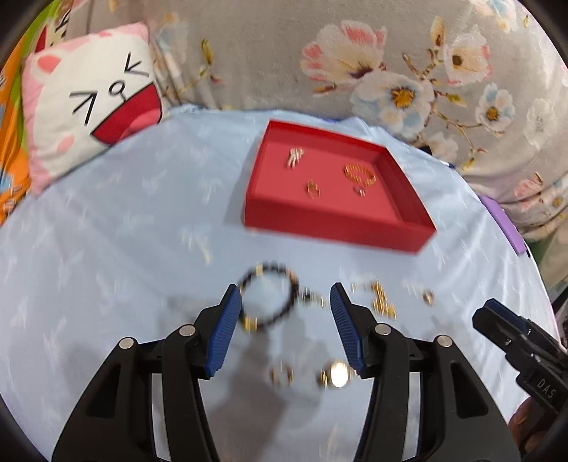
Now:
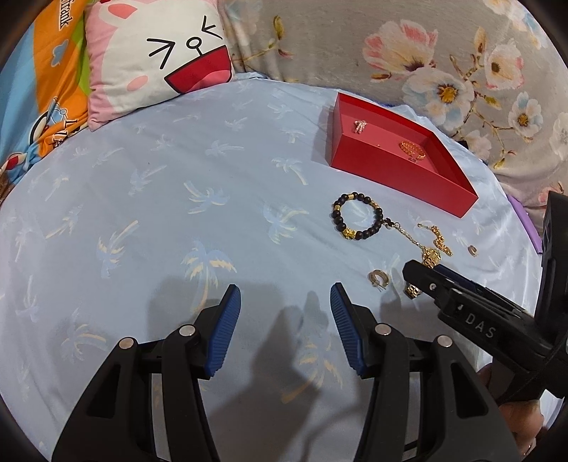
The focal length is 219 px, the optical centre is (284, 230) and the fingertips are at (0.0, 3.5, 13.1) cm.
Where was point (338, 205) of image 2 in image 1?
[241, 284]
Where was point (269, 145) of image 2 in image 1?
[180, 209]
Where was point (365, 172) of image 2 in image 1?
[287, 226]
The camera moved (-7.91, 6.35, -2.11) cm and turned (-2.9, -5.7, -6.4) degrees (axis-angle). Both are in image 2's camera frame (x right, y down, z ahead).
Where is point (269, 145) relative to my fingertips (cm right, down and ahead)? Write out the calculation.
In image 1: (180, 209)
Lens distortion: too large to triangulate
Depth by eye ≈ 27.5 cm
Right of the camera ≈ -2.0 cm
Down from the camera ≈ -11.3 cm
From the fingertips = (right, down, depth) - fingertips = (-2.0, -11.3, 27.5) - (0.0, 3.5, 13.1) = (-2.0, -14.8, 14.4) cm
Is that point where the fingertips would close? no
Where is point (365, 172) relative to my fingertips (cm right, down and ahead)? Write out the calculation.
In image 1: (287, 226)
Lens distortion: too large to triangulate
Depth by eye ≈ 26.3 cm
Right of the camera ≈ 10.6 cm
Down from the camera ≈ -7.5 cm
From the fingertips = (right, down, depth) - fingertips = (10.6, -7.5, 26.3) - (0.0, 3.5, 13.1) = (10.6, -11.0, 13.2) cm
Is that point where the fingertips would close? no
